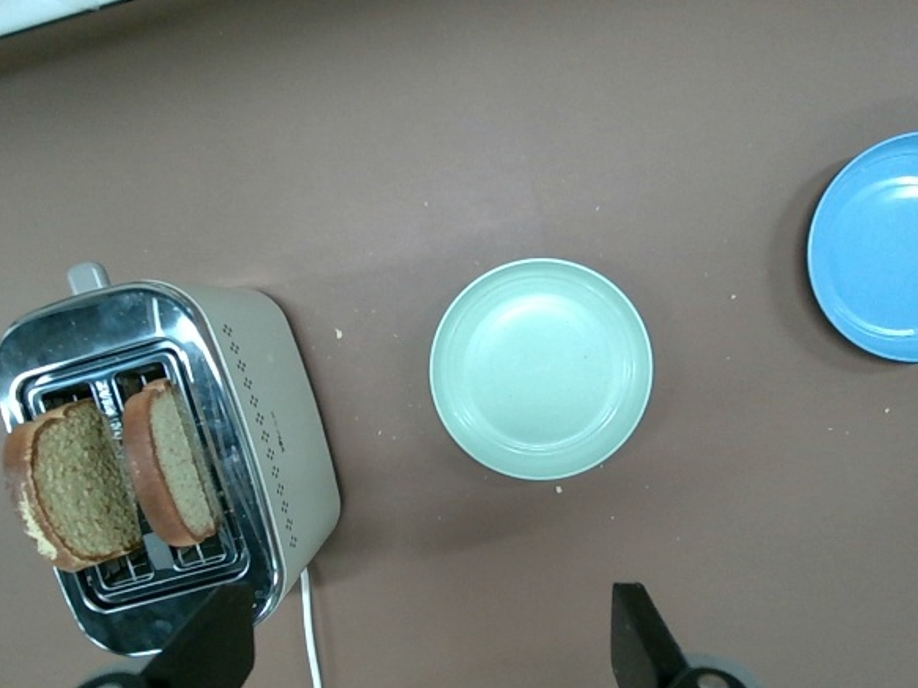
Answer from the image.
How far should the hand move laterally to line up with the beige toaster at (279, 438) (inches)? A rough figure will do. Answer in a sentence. The lateral move that lines the hand up with the beige toaster at (279, 438) is 5 in left.
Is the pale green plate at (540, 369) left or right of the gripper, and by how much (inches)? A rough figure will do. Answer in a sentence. The left-right offset of the pale green plate at (540, 369) with respect to the end effector is 3 in right.
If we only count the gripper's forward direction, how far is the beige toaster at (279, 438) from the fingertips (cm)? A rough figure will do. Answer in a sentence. Along where the gripper points, the separation between its tips and the beige toaster at (279, 438) is 30 cm.
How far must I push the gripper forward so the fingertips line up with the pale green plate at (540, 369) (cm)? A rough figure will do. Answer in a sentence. The axial distance from the jaws to the pale green plate at (540, 369) is 40 cm.
